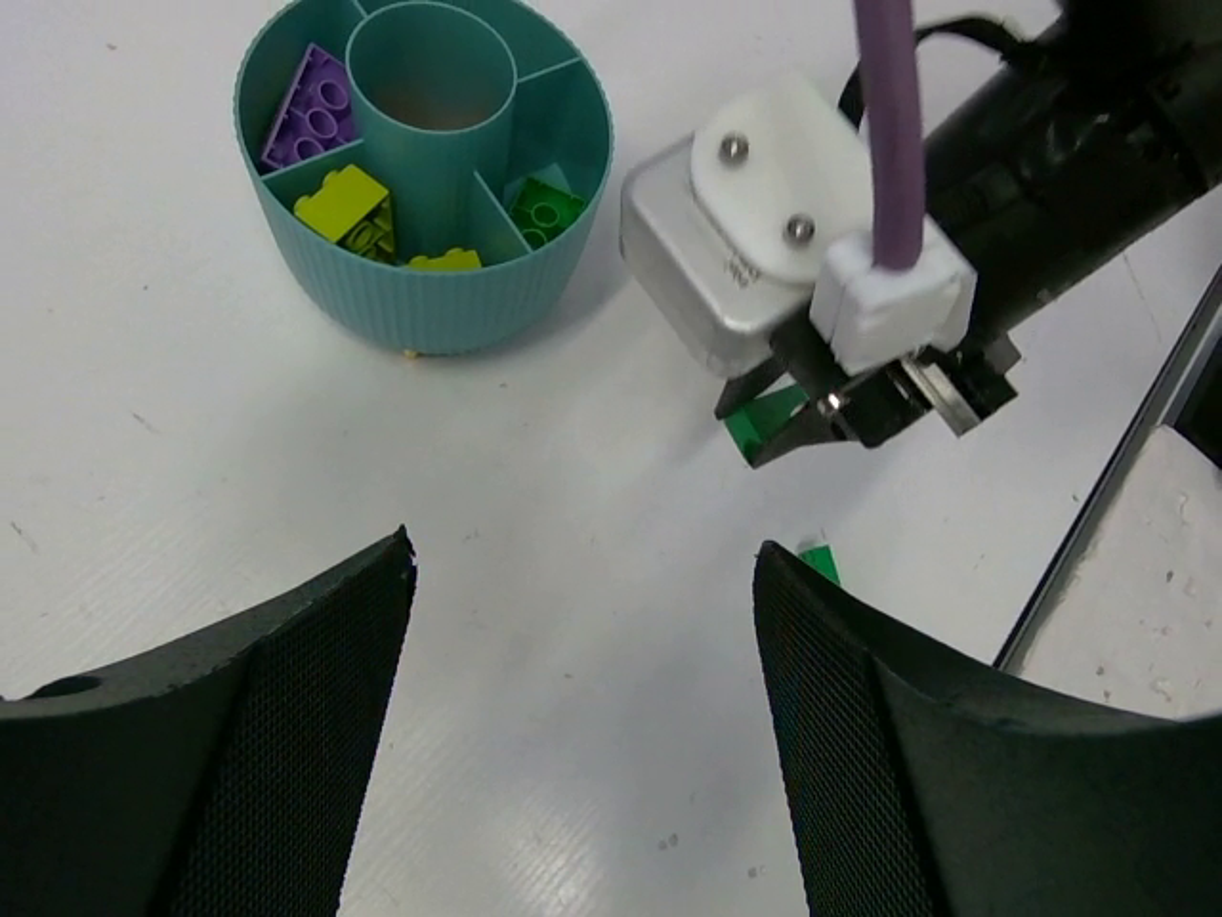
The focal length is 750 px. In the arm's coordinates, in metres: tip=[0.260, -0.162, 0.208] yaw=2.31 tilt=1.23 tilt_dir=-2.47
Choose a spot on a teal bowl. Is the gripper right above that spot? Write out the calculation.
Teal bowl: pixel (459, 316)
Spot straight below the gripper: (511, 648)
Offset right in the picture ≈ -0.033 m
Offset up in the picture ≈ 0.126 m
Picture right, in the arm's axes = (cos(yaw), sin(yaw)) = (cos(2.31), sin(2.31)) = (-0.674, 0.739)
Picture up, in the arm's axes = (-sin(yaw), cos(yaw)) = (-0.739, -0.674)
Move = offset right * picture right + offset up * picture up = -0.033 * (-0.674, 0.739) + 0.126 * (-0.739, -0.674) = (-0.071, -0.109) m
Target = tip + move = (0.260, -0.162) + (-0.071, -0.109) = (0.189, -0.271) m
Length of the move = sqrt((-0.071)^2 + (-0.109)^2) = 0.130 m
Lined up (within 0.02 m)? 0.130 >= 0.02, so no
